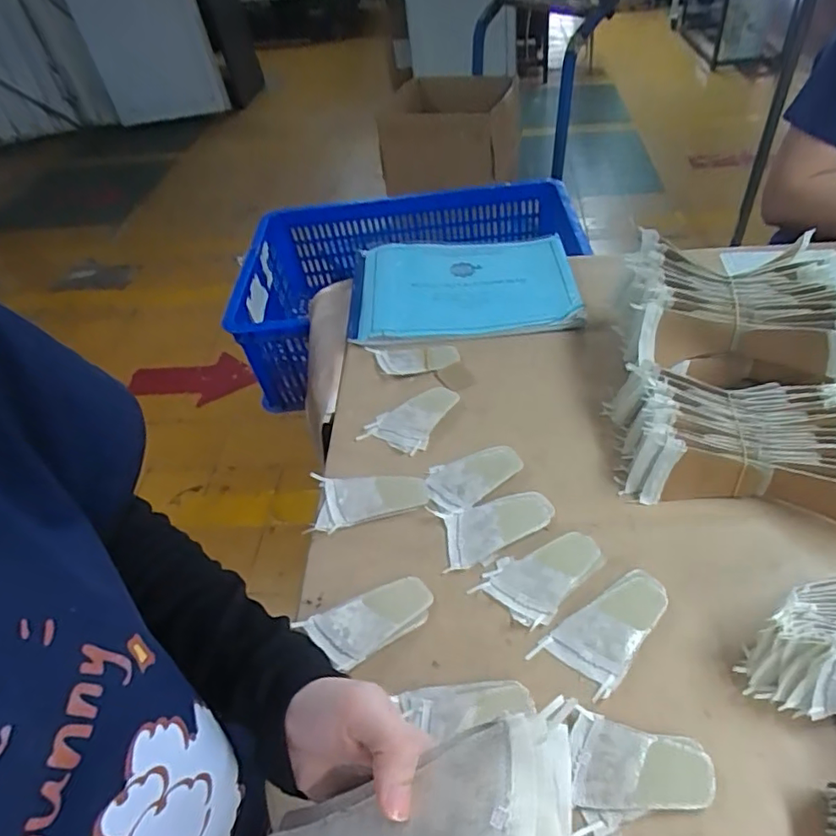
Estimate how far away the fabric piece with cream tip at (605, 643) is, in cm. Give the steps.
Endpoints: (664, 586), (592, 700)
Physical size ≈ 10.5 cm
Size in pixels = sqrt((664 - 592)^2 + (700 - 586)^2) = 135 px
Focal length ≈ 570 px
Depth = focal length * physical size / size in pixels = 570 * 10.5 / 135 = 44.3 cm
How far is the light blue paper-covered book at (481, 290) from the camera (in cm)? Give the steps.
Endpoints: (352, 296), (575, 281)
Physical size ≈ 30.1 cm
Size in pixels = sqrt((575 - 352)^2 + (296 - 281)^2) = 224 px
Depth = focal length * physical size / size in pixels = 570 * 30.1 / 224 = 76.6 cm
